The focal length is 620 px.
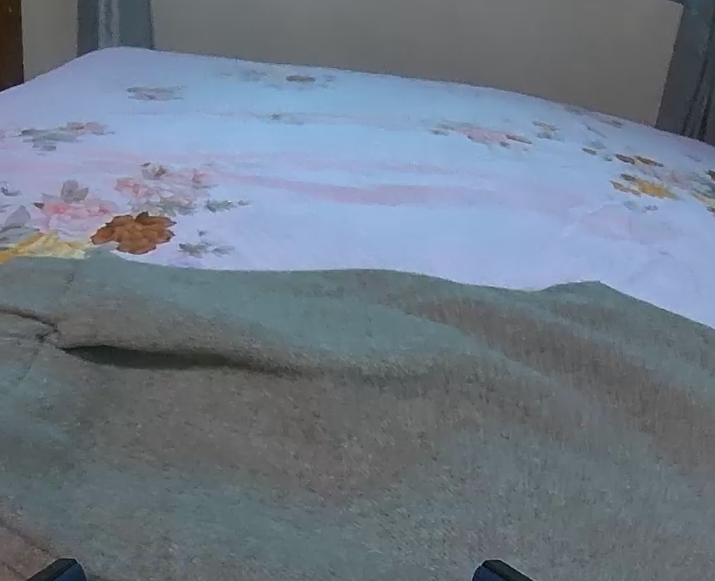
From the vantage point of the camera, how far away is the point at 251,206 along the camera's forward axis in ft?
1.499

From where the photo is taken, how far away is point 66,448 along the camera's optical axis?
0.563 feet

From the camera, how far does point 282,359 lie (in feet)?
0.740

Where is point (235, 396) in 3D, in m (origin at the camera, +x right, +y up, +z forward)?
(-0.043, -0.037, 0.215)

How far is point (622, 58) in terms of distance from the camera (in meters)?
1.631

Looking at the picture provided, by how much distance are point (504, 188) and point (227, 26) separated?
130.3 centimetres

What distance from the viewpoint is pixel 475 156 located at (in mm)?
656

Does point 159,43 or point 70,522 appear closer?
point 70,522

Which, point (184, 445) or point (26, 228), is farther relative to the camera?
point (26, 228)

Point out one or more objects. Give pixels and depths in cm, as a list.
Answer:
- bed sheet (323,150): 60.9 cm

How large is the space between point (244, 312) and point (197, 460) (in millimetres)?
72

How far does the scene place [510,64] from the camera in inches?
64.73

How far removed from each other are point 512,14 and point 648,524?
1669 mm

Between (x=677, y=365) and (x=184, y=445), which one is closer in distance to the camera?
(x=184, y=445)

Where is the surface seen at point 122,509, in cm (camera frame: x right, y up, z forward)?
(-6.5, -6.0, 15.7)

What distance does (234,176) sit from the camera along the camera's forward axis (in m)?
0.514

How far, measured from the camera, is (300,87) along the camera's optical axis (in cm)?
96.4

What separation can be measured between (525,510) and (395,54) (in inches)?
63.40
